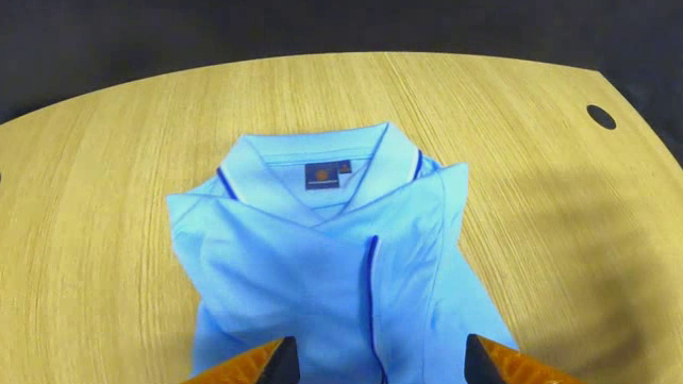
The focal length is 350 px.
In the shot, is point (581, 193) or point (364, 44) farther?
point (364, 44)

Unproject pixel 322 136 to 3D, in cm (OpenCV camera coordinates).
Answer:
(-1.9, -6.1, 32.5)

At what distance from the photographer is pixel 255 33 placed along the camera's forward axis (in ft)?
1.215

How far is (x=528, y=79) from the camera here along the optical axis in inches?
16.56

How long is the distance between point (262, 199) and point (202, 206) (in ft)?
0.172

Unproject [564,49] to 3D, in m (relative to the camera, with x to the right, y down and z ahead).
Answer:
(0.342, -0.268, 0.412)

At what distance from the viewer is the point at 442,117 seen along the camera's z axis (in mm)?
361

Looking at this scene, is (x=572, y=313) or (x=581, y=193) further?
(x=581, y=193)

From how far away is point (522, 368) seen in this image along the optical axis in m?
0.102

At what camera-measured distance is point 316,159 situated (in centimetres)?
31.2

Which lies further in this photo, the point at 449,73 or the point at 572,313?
the point at 449,73

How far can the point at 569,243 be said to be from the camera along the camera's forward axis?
272mm

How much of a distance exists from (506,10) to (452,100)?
0.171 m

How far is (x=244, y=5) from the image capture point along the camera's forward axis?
32.3 centimetres

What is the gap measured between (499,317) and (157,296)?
0.278 metres

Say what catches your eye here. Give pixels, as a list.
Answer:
- light blue polo shirt (340, 268)

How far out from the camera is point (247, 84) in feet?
1.264

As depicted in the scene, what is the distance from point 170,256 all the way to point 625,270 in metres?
0.438
